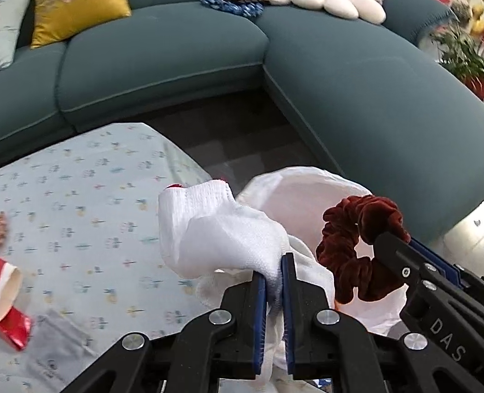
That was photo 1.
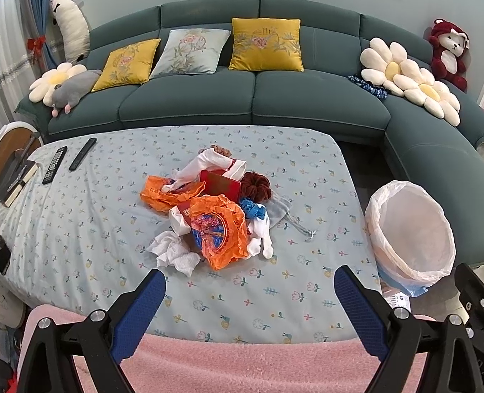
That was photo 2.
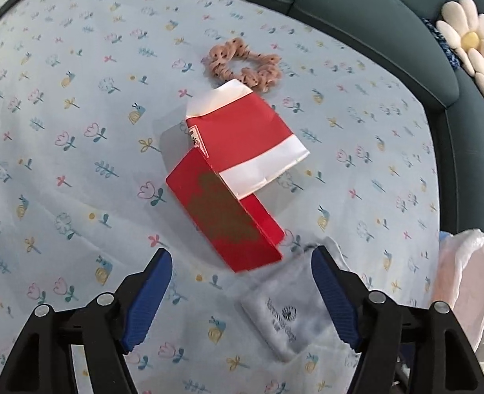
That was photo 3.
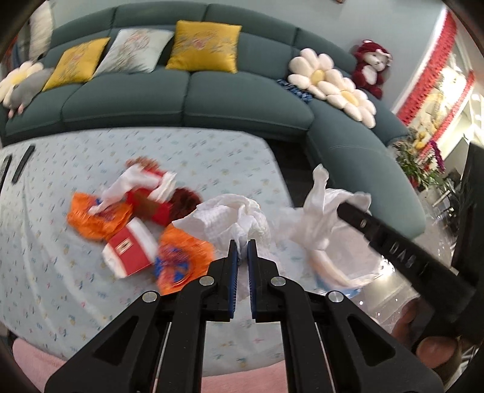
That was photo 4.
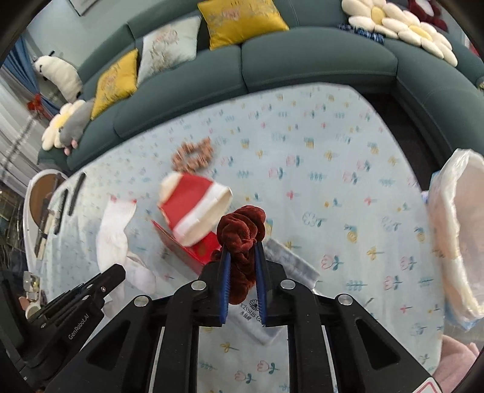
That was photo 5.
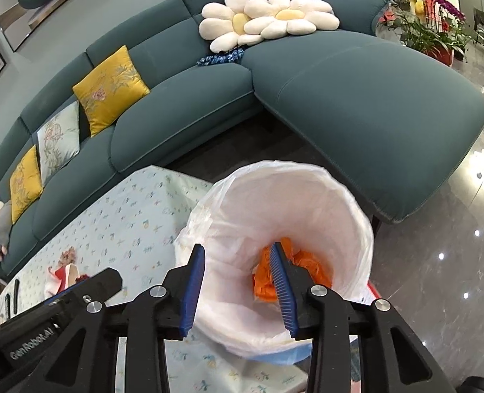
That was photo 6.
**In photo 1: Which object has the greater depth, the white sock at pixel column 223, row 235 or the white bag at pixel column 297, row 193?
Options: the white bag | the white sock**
the white bag

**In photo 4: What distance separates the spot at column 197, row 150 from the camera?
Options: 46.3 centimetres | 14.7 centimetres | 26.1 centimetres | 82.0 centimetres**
46.3 centimetres

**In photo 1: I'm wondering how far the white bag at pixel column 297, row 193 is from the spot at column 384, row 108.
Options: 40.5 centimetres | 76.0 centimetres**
40.5 centimetres

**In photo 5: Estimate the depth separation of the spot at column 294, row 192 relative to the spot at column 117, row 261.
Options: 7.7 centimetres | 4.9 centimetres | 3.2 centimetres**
7.7 centimetres

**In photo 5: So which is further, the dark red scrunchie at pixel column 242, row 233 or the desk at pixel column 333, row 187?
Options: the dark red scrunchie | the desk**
the desk

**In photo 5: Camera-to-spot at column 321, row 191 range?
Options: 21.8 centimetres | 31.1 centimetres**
21.8 centimetres

